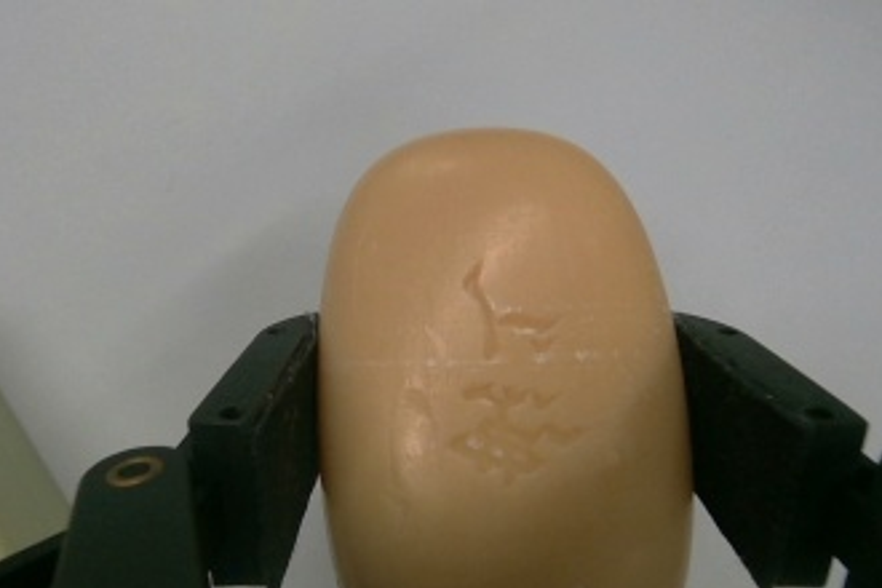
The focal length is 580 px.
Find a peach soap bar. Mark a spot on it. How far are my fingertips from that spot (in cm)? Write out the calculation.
Where the fingertips would meet: pixel (482, 359), depth ≈ 11.4 cm
Peach soap bar: pixel (506, 428), depth ≈ 7.3 cm
Ahead = object depth − fingertip depth = 7.3 − 11.4 = -4.1 cm
Right of the fingertips ≈ 0.0 cm
Down from the fingertips ≈ 0.6 cm
Straight-line distance = √(ahead² + right² + down²) = √((-4.1)² + 0.0² + 0.6²) = 4.1 cm
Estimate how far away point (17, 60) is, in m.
0.20
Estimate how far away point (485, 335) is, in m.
0.08
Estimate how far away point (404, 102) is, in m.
0.20
